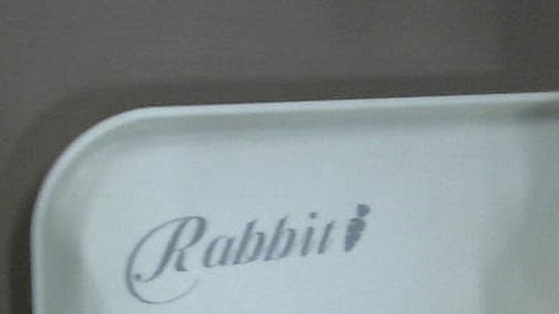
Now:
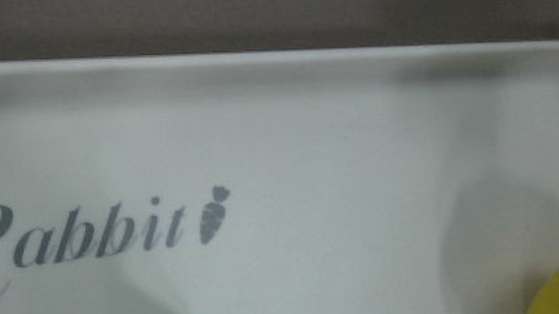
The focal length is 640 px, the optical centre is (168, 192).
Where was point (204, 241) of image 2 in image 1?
[347, 249]
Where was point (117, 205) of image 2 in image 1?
[284, 218]
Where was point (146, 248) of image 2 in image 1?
[302, 254]
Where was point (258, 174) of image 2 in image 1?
[393, 195]
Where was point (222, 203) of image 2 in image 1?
[363, 218]
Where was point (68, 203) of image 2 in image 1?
[248, 215]
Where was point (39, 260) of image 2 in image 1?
[221, 262]
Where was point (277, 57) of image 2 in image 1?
[425, 102]
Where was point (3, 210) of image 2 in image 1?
[200, 220]
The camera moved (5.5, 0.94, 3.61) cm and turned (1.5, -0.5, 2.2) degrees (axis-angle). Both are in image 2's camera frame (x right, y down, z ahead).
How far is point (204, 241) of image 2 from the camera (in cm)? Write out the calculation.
Same point in image 1: (347, 249)
Lens distortion: small
Without the rotation = (347, 249) rotated by (-1.5, 0.5, -2.2) degrees = (356, 259)
Disparity in x = 356 - 204 = 152 px
Pixels from centre = 356 - 168 = 188 px
Depth = (focal length * move right - pixels from centre * move ahead) / disparity = (640 * 5.5 - 188 * 3.61) / 152 = (3520 - 678.68) / 152 = 2841.32 / 152 = 18.7 cm
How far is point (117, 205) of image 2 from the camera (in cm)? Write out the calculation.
Same point in image 1: (284, 218)
Lens distortion: small
Without the rotation = (284, 218) rotated by (-1.5, 0.5, -2.2) degrees = (291, 230)
Disparity in x = 291 - 117 = 174 px
Pixels from centre = 291 - 168 = 123 px
Depth = (focal length * move right - pixels from centre * move ahead) / disparity = (640 * 5.5 - 123 * 3.61) / 174 = (3520 - 444.03) / 174 = 3075.97 / 174 = 17.7 cm
